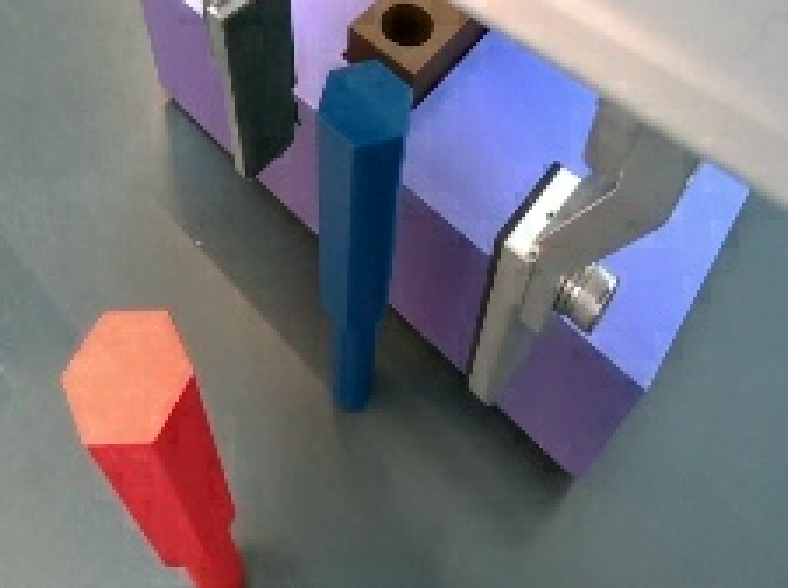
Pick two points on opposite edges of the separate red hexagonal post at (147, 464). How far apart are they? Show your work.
Actual size: about 2.1 cm
Edge pixels: (105, 479), (211, 443)
Size in pixels = sqrt((211 - 105)^2 + (479 - 443)^2) = 112 px
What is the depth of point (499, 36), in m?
0.21
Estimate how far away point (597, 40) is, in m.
0.06
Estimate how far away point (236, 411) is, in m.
0.20
